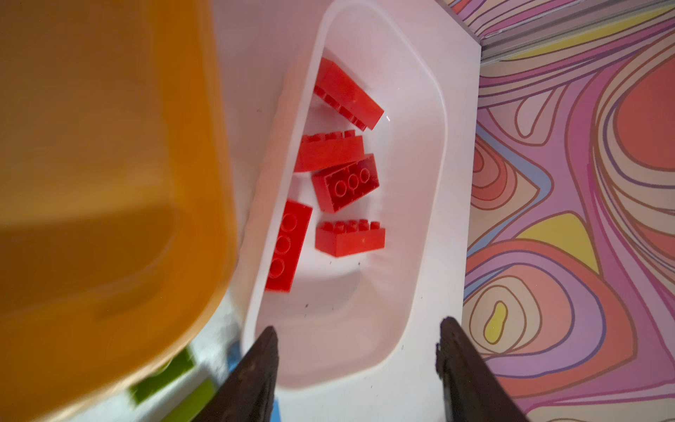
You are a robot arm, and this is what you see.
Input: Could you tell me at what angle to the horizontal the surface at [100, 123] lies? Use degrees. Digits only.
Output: 0
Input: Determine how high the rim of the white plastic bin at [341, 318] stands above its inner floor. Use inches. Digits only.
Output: 2.5
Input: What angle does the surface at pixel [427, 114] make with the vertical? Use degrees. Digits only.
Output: 9
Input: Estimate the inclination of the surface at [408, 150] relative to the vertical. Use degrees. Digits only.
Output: 8
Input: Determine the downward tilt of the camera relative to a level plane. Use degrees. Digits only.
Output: 49
